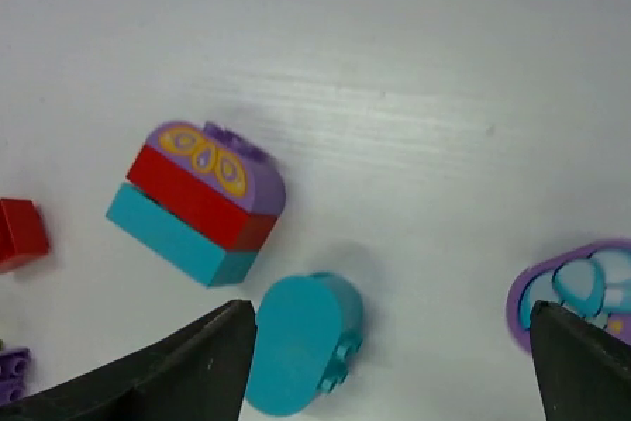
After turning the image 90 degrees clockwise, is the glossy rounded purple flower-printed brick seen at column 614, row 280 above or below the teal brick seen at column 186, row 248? below
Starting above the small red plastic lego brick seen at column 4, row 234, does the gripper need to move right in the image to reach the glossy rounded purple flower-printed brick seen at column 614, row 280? yes
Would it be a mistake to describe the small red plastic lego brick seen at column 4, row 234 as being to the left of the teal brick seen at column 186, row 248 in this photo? no
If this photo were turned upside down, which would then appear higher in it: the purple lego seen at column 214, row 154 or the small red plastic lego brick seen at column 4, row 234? the small red plastic lego brick
